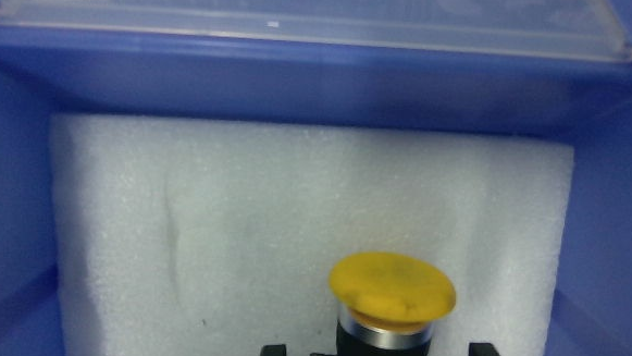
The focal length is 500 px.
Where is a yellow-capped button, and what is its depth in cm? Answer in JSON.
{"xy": [391, 286], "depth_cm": 14.6}
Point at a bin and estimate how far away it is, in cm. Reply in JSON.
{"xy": [557, 52], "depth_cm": 12.6}
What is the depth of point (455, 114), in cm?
15.5
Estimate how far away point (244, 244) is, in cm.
17.0
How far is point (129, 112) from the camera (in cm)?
16.3
